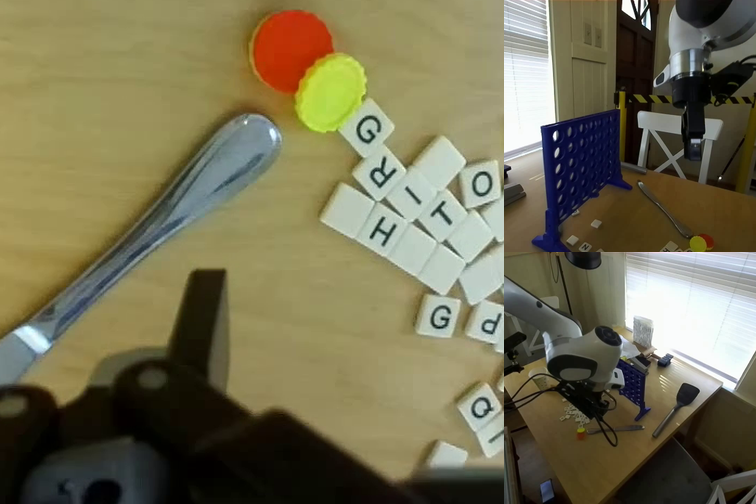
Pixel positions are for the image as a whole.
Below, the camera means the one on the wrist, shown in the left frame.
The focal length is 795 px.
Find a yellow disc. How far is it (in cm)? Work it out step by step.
Location: (332, 91)
Edges: (301, 123), (358, 61)
Apparent span = √((358 − 301)² + (123 − 61)²) = 84 px
True span ≈ 3.3 cm
Depth = focal length × true span ÷ apparent span = 795 × 3.3 ÷ 84 = 31.2 cm
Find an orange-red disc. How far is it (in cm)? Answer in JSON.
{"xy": [289, 49], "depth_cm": 30.1}
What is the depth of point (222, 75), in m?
0.305
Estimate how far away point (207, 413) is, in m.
0.106
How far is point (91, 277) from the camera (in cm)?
30.0
